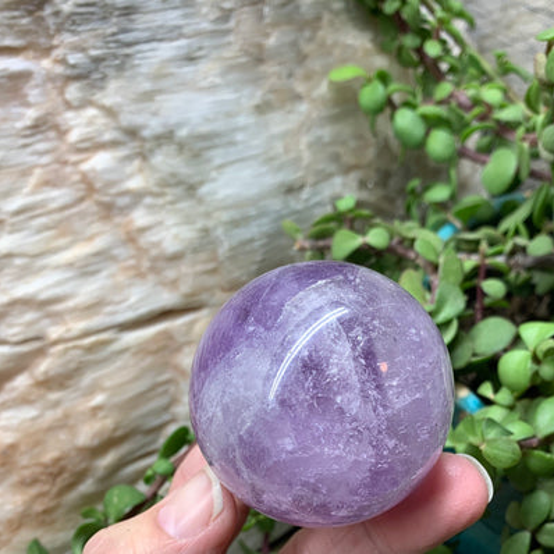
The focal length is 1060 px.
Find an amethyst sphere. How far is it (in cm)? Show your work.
Pixel: (320, 393)
Opposite edges: (279, 518), (365, 270)
Size in pixels = √((365 - 279)² + (518 - 270)²) = 262 px
True size ≈ 5.5 cm
Distance from the camera = focal length · true size / size in pixels = 1060 · 5.5 / 262 = 22.3 cm
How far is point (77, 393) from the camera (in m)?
0.307
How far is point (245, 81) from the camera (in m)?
0.327
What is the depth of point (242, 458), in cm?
22.2
